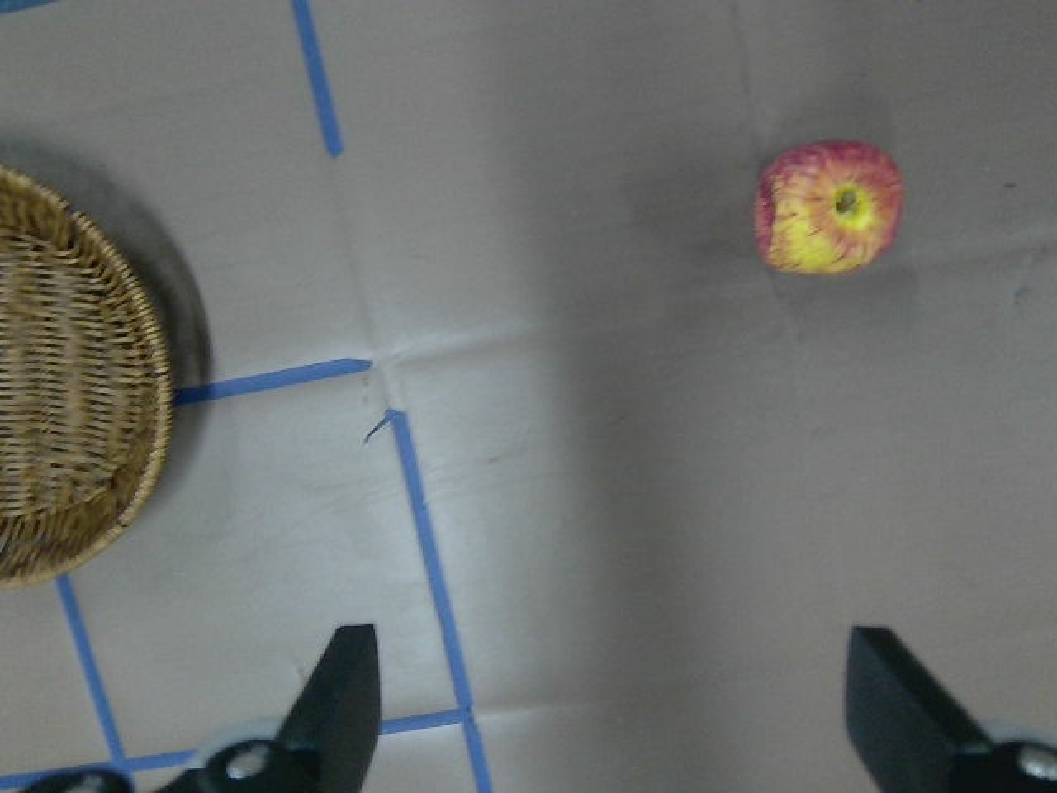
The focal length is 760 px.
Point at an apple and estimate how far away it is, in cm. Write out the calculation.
Position in the image: (828, 194)
Opposite edges: (829, 141), (829, 273)
Apparent size = 273 − 141 = 132 px
True size ≈ 6.4 cm
Distance = focal length × true size ÷ apparent size = 760 × 6.4 ÷ 132 = 36.8 cm
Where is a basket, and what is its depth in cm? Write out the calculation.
Position in the image: (86, 380)
Opposite edges: (85, 218), (85, 560)
Apparent size = 560 − 218 = 342 px
True size ≈ 19.6 cm
Distance = focal length × true size ÷ apparent size = 760 × 19.6 ÷ 342 = 43.6 cm
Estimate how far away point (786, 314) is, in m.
0.443
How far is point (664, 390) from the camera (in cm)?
45.1
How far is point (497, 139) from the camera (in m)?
0.432
